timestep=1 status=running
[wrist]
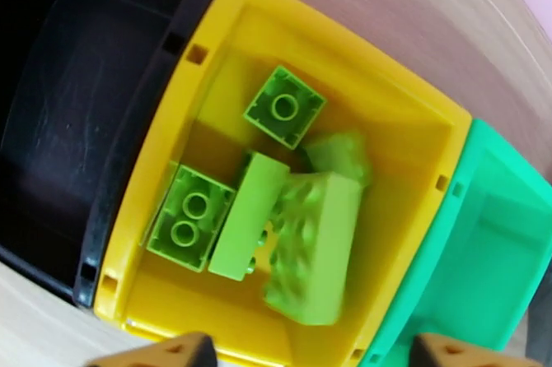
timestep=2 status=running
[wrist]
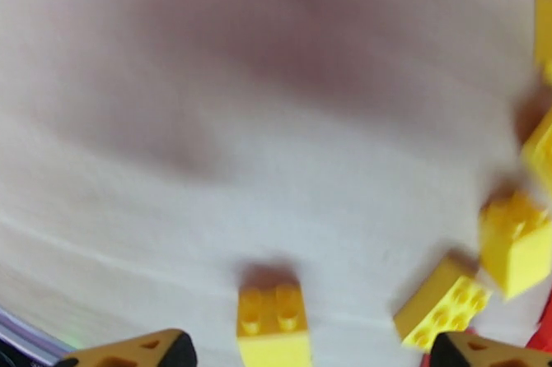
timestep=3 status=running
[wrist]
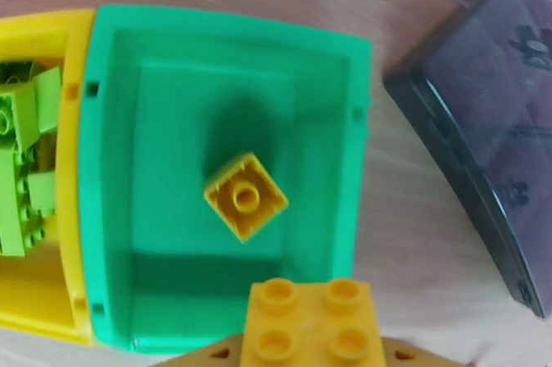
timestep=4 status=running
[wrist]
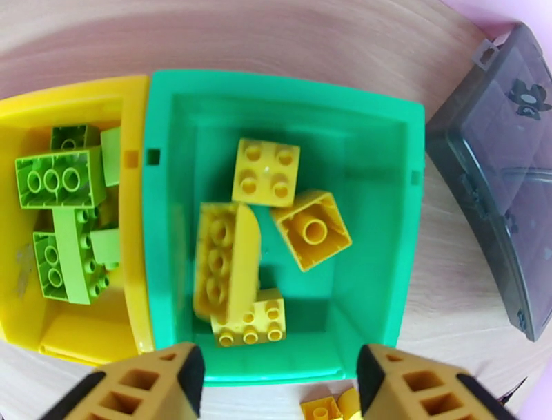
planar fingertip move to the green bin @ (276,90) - 0.2 cm to the left, then 7.9 cm up.
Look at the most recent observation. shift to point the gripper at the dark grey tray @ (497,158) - 14.7 cm to the right, then 5.0 cm up.
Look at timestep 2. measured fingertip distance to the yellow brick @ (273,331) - 5.2 cm.
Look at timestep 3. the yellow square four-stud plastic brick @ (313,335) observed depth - 7.1 cm.
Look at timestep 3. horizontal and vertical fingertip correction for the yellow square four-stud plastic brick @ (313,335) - 0.2 cm to the left, then 2.1 cm up.
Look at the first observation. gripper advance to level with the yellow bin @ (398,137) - 11.1 cm.
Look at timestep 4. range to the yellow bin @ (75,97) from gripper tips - 13.2 cm.
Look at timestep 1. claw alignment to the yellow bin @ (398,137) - 4.5 cm to the right, then 2.3 cm up.
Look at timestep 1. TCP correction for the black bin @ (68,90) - 14.0 cm to the left, then 5.9 cm up.
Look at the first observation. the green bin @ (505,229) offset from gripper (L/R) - 14.3 cm to the right.
